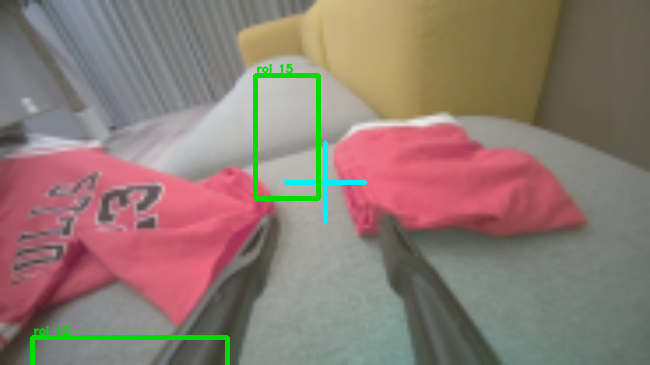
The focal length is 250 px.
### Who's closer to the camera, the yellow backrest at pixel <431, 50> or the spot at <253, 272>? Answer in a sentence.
The spot at <253, 272> is closer.

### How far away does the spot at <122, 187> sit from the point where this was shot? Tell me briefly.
Approximately 26.3cm.

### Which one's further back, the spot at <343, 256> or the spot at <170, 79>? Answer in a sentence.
The more distant is the spot at <170, 79>.

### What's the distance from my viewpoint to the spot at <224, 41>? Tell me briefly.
295.5cm, roughly.

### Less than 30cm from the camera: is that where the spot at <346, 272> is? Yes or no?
yes

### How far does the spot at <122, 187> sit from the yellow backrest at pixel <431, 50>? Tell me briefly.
roughly 53.6cm

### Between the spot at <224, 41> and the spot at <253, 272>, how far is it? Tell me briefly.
Best guess: 368.1cm.

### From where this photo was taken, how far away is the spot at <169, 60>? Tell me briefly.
About 294.2cm from the camera.

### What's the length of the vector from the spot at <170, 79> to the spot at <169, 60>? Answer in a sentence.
It's about 22.0cm.

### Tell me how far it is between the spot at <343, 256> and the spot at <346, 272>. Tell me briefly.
approx 1.5cm

